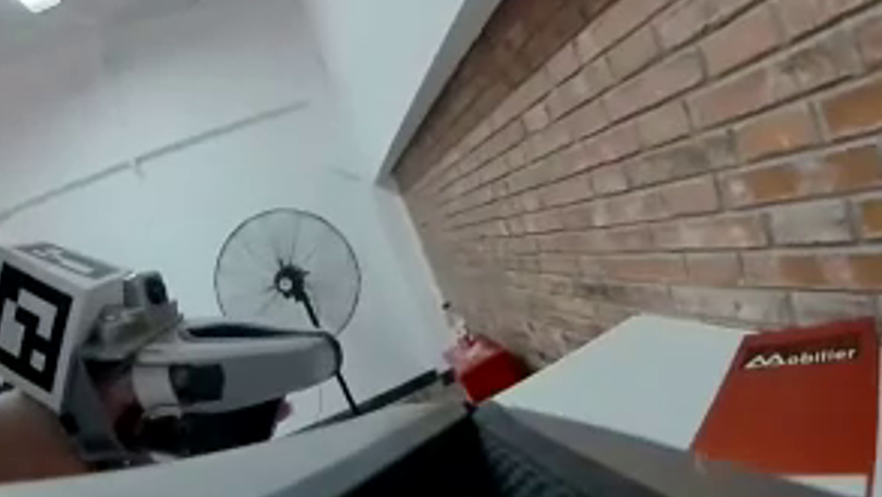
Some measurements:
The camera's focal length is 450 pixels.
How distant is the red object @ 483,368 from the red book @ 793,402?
Around 134 centimeters, point to point.
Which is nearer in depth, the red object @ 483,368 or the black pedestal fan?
It looks like the red object is nearer.
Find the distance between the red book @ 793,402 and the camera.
That's 38 centimeters.
